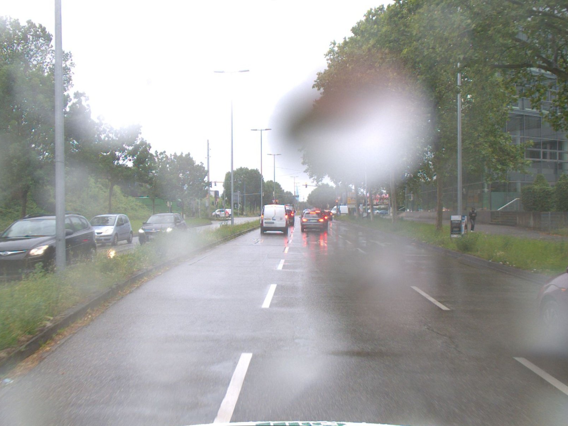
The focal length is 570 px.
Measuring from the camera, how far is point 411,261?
1784 centimetres

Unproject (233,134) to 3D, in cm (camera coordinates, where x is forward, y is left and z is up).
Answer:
(3786, 336, 495)

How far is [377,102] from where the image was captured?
29.7 metres

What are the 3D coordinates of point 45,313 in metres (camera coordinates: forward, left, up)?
(6.64, 2.79, -1.13)

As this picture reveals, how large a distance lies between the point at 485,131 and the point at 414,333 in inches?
867

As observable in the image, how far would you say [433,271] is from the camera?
14.9 m

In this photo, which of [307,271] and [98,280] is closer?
[98,280]

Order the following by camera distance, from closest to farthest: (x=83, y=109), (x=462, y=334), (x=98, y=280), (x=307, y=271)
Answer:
1. (x=462, y=334)
2. (x=98, y=280)
3. (x=307, y=271)
4. (x=83, y=109)

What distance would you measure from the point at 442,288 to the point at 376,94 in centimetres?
1953

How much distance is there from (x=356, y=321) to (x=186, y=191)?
6942cm

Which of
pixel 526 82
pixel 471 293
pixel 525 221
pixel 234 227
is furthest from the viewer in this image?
pixel 525 221

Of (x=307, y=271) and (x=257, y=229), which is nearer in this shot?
(x=307, y=271)

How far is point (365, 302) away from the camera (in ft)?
32.3

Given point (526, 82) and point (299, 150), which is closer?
point (526, 82)

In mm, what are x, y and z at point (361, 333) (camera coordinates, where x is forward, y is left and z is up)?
(7523, -1014, -1496)

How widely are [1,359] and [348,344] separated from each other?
3.73 m

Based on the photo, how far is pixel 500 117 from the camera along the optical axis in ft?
94.3

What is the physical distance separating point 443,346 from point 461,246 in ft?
46.1

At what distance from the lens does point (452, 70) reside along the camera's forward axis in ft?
45.5

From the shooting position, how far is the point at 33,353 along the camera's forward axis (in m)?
5.94

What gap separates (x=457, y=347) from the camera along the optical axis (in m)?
6.69

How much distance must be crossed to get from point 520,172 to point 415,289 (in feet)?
63.3

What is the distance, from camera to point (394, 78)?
61.8 feet
